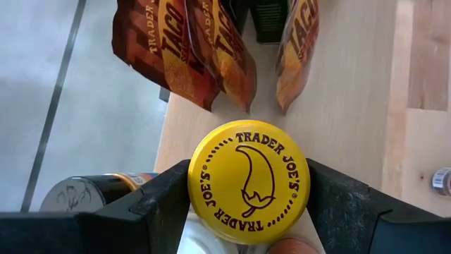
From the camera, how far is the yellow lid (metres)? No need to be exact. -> 0.08 m
